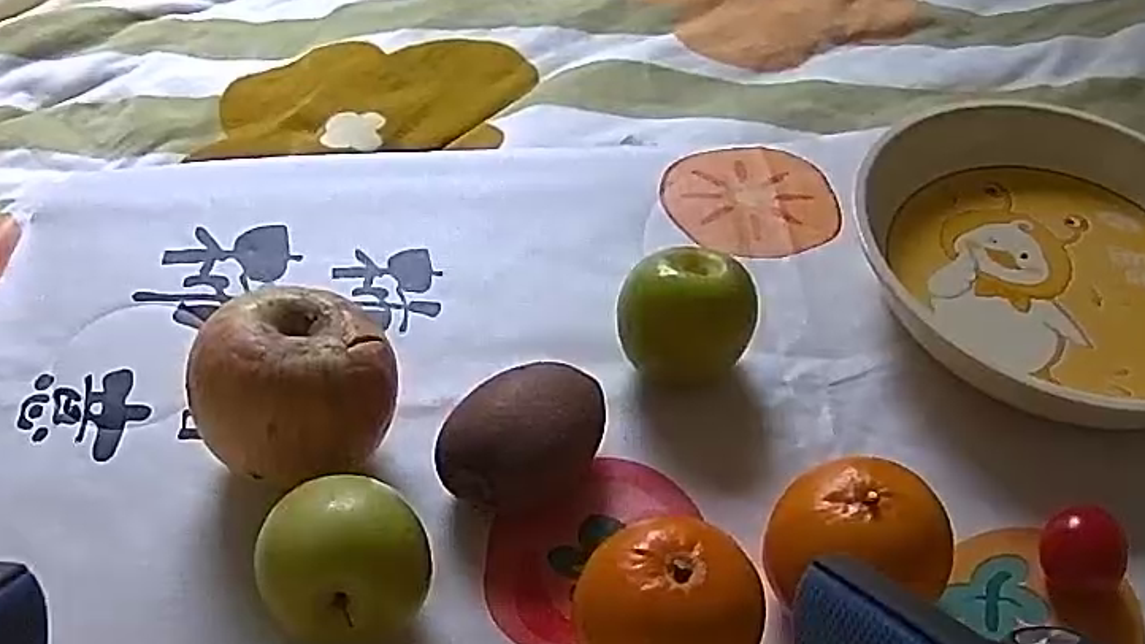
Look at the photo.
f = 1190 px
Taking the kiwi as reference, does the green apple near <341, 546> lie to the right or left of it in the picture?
left

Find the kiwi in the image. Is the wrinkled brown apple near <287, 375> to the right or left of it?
left

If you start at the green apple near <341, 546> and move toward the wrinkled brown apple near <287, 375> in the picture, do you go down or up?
up

